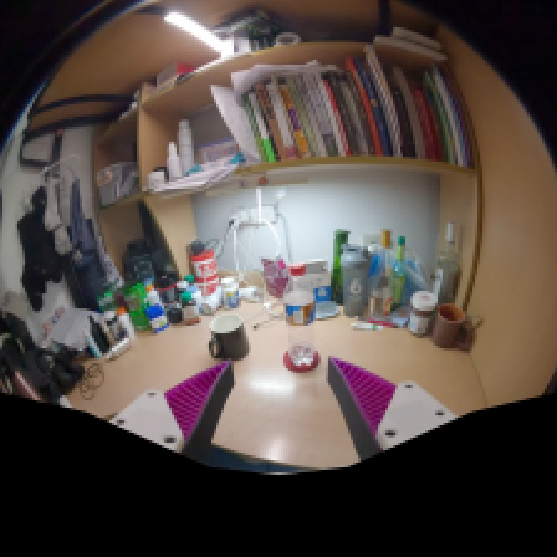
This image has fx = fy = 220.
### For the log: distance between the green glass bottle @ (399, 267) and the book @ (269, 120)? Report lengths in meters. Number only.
0.567

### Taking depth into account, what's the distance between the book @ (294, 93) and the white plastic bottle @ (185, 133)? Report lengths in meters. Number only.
0.431

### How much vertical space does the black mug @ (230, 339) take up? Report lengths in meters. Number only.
0.093

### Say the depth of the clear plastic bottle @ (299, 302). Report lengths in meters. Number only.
0.404

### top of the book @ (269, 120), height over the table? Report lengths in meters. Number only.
0.701

